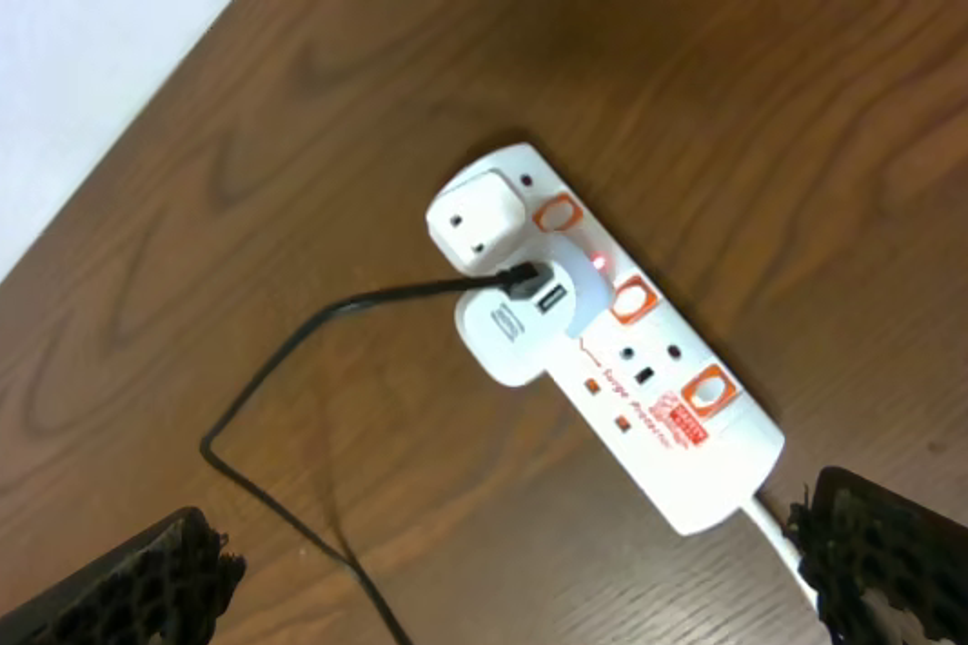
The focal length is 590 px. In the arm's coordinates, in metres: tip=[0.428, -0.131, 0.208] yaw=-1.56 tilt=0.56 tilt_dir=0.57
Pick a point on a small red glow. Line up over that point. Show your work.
Small red glow: at (600, 264)
Going straight down, the gripper lands at: (623, 414)
Gap right in the picture ≈ -0.010 m
Gap up in the picture ≈ 0.071 m
Picture right, in the arm's axes = (cos(yaw), sin(yaw)) = (cos(-1.56), sin(-1.56)) = (0.011, -1.000)
Picture up, in the arm's axes = (-sin(yaw), cos(yaw)) = (1.000, 0.011)
Move = gap right · picture right + gap up · picture up = -0.010 · (0.011, -1.000) + 0.071 · (1.000, 0.011) = (0.071, 0.011) m
New position = tip + move = (0.428, -0.131) + (0.071, 0.011) = (0.499, -0.120) m
Distance to move = √(0.071² + 0.011²) = 0.072 m
Lined up before moving (within 0.02 m)? 0.072 ≥ 0.02, so no
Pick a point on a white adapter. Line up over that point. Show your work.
White adapter: at (500, 331)
Going straight down, the gripper lands at: (623, 414)
Gap right in the picture ≈ -0.051 m
Gap up in the picture ≈ 0.039 m
Picture right, in the arm's axes = (cos(yaw), sin(yaw)) = (cos(-1.56), sin(-1.56)) = (0.011, -1.000)
Picture up, in the arm's axes = (-sin(yaw), cos(yaw)) = (1.000, 0.011)
Move = gap right · picture right + gap up · picture up = -0.051 · (0.011, -1.000) + 0.039 · (1.000, 0.011) = (0.038, 0.051) m
New position = tip + move = (0.428, -0.131) + (0.038, 0.051) = (0.466, -0.080) m
Distance to move = √(0.038² + 0.051²) = 0.064 m
Lined up before moving (within 0.02 m)? 0.064 ≥ 0.02, so no
